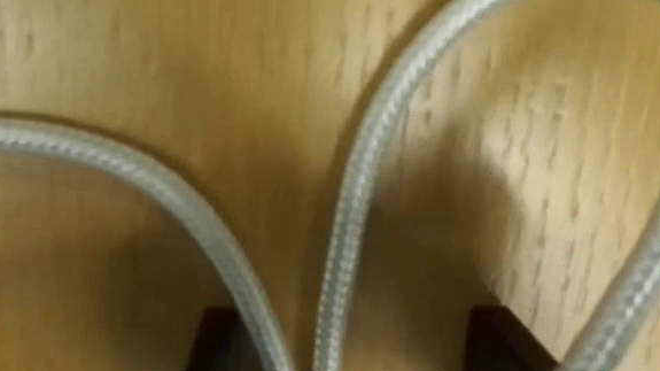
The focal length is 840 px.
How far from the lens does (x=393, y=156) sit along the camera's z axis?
0.525 ft

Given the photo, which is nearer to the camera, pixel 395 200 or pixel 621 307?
pixel 621 307

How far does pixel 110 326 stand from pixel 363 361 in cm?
5.2

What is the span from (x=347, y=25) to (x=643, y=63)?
0.054m

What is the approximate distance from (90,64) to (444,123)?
0.065 meters

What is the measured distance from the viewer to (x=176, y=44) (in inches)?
5.81

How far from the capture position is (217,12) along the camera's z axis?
0.147 m

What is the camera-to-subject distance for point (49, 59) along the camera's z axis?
14.5 cm

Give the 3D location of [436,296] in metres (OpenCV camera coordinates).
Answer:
(0.021, 0.022, 0.170)

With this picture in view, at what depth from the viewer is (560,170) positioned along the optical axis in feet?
0.543

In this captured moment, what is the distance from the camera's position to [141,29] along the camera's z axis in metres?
0.146

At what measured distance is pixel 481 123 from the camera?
6.32 inches

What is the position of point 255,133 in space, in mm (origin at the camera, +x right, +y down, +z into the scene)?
(-14, -9, 154)

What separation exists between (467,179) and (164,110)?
0.058 meters

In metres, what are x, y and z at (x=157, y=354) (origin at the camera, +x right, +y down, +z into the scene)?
(-0.034, 0.034, 0.164)

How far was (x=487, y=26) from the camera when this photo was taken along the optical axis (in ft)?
0.511

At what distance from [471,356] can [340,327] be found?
27 mm

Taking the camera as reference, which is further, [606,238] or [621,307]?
[606,238]

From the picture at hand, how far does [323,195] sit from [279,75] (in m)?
0.024

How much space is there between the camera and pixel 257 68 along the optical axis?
15.1 cm
